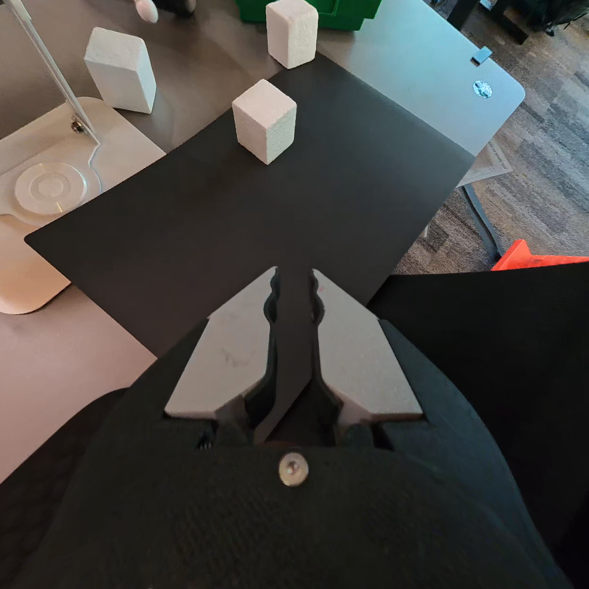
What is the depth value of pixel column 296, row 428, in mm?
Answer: roughly 214mm
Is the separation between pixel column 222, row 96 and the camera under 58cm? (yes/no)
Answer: yes
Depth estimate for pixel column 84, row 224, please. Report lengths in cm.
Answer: roughly 24.7cm
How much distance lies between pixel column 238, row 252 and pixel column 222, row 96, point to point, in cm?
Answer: roughly 22.8cm
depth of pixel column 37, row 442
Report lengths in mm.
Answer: roughly 218mm
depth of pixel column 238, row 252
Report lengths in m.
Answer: roughly 0.268m
